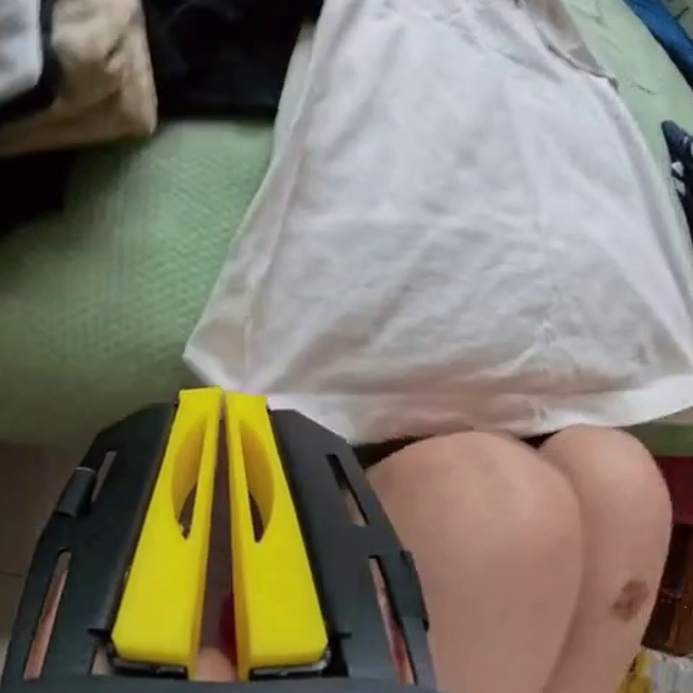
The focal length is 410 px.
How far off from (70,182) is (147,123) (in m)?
0.07

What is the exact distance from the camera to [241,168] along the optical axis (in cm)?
26.9

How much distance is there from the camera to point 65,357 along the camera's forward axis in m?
0.21

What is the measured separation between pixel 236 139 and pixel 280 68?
8.2 cm

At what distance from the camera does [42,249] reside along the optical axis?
20.8 centimetres

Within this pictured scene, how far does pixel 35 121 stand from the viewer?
16.5cm

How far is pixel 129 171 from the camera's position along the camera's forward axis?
0.24 m

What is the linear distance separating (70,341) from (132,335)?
4.1 centimetres

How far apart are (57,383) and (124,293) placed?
0.07m

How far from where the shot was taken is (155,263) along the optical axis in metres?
0.24

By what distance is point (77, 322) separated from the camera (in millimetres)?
214

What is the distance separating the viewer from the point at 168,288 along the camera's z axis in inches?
9.38

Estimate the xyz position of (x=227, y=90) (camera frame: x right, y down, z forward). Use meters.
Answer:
(-0.074, -0.193, 0.265)

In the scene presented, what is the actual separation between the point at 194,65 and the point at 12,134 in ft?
0.47

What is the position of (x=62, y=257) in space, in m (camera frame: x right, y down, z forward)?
(-0.174, -0.065, 0.213)

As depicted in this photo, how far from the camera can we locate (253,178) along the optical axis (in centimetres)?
27.1

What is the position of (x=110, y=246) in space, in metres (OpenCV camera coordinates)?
(-0.145, -0.070, 0.227)

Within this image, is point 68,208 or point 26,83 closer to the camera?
point 26,83

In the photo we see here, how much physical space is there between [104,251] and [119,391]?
0.09 metres
